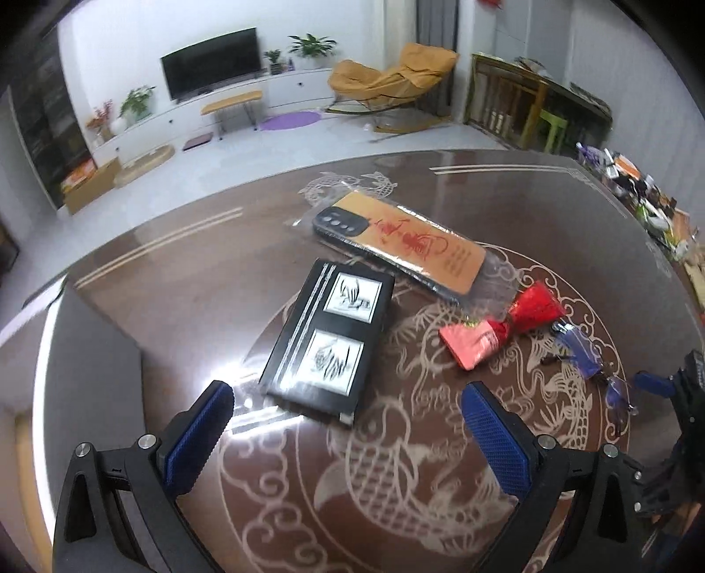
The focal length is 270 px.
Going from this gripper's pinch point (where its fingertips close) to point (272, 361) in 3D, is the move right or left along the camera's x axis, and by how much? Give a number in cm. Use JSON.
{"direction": "left", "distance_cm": 4.7}

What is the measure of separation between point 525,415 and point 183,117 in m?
3.09

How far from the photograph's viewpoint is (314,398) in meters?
0.15

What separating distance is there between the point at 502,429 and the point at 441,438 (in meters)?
0.11

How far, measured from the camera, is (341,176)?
0.35m

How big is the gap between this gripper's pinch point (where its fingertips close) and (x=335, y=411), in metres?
0.03

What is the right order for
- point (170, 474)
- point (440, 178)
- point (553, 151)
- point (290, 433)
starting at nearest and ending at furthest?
point (170, 474)
point (290, 433)
point (440, 178)
point (553, 151)

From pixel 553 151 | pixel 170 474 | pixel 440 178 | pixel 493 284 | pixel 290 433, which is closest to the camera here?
pixel 170 474

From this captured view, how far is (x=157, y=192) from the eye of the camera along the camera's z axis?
5.281 ft

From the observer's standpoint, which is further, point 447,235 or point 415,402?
point 447,235

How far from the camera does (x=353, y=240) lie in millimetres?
255

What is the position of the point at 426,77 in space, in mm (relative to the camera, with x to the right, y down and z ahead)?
(646, -1806, 1537)

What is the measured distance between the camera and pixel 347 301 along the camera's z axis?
0.630 feet

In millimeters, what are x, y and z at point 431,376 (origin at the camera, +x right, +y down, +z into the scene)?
(66, 55, 197)

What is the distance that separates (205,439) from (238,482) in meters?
0.11

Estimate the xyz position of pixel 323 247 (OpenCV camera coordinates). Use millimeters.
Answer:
(-23, -58, 274)

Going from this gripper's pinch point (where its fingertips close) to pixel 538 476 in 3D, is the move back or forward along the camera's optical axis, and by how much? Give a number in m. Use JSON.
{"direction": "back", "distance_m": 0.082}

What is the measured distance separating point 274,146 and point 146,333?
2.06m

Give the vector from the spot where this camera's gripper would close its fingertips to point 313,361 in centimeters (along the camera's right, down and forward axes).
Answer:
(-2.0, 0.1, 3.6)

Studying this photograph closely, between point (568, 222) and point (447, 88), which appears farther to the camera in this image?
point (447, 88)

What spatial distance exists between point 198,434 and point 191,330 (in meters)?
0.17

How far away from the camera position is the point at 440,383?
193 mm

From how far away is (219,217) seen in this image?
0.31m

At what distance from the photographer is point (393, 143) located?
1.78m

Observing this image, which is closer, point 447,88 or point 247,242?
point 247,242

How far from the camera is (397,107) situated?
222.9 cm

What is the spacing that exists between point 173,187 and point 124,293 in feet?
6.32
